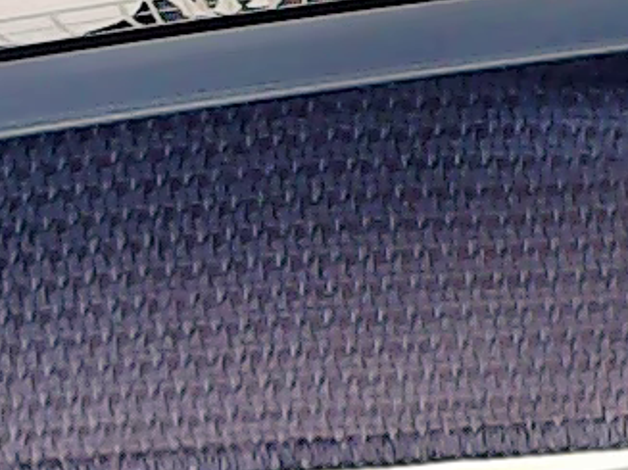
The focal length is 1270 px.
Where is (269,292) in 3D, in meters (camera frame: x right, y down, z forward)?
(-0.011, 0.015, 0.327)

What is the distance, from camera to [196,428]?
1.082 feet

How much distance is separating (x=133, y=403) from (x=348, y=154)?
86 mm

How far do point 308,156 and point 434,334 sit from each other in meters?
0.057

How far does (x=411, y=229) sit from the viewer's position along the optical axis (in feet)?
1.068

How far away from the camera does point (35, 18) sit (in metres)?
0.235

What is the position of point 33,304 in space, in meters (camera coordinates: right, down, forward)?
(-0.074, 0.018, 0.328)

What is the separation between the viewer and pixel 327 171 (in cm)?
32.5

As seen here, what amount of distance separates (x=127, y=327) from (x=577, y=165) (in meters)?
0.123

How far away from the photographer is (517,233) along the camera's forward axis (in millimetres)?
325

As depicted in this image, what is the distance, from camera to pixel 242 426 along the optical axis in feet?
1.081

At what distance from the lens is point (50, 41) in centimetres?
25.2

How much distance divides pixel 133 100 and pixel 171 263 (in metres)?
0.044

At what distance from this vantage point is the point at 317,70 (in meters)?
0.305

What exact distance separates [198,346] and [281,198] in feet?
0.145

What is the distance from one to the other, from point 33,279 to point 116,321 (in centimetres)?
2.4

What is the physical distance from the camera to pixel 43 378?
32.9 centimetres

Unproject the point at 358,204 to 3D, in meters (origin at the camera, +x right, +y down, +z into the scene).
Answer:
(0.011, -0.008, 0.325)
